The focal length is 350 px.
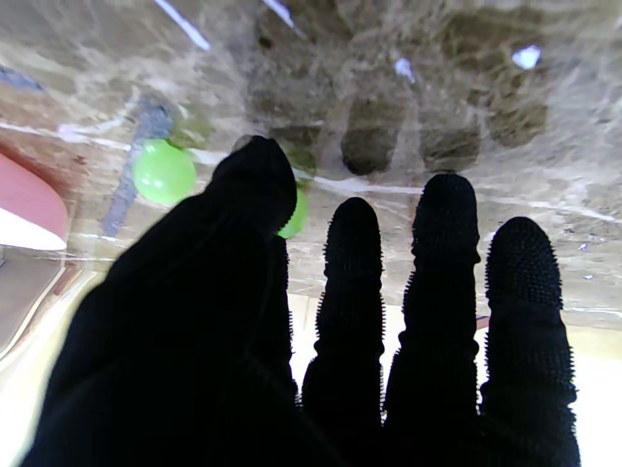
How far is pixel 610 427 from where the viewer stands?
31.1 centimetres

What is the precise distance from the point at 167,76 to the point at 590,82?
9.7 cm

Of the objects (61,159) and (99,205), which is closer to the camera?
(61,159)

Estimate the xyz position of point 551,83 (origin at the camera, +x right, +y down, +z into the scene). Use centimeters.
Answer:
(5.2, -3.2, 7.4)

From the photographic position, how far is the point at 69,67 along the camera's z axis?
3.65 inches

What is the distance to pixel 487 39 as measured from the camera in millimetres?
67

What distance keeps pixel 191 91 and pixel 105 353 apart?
68 millimetres

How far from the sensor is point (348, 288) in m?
0.110

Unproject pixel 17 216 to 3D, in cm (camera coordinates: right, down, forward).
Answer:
(-11.4, -0.7, 14.1)

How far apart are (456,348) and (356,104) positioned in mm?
70

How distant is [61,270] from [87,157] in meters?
0.387

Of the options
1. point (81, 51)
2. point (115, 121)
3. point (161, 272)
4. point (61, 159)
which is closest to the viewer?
point (161, 272)

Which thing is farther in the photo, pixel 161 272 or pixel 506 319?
pixel 506 319

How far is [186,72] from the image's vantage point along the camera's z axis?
8.8 cm

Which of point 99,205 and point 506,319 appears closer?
point 506,319

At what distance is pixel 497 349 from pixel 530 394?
0.045ft

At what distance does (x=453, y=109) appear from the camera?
8.6 centimetres

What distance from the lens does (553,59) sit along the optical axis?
6.9 centimetres

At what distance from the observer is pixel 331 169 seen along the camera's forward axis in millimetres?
121

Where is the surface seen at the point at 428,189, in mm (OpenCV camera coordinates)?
(36, -13, 108)

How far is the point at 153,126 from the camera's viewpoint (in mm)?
112

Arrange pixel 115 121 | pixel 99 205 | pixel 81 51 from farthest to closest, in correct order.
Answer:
pixel 99 205 > pixel 115 121 > pixel 81 51

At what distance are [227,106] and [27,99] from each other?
64mm
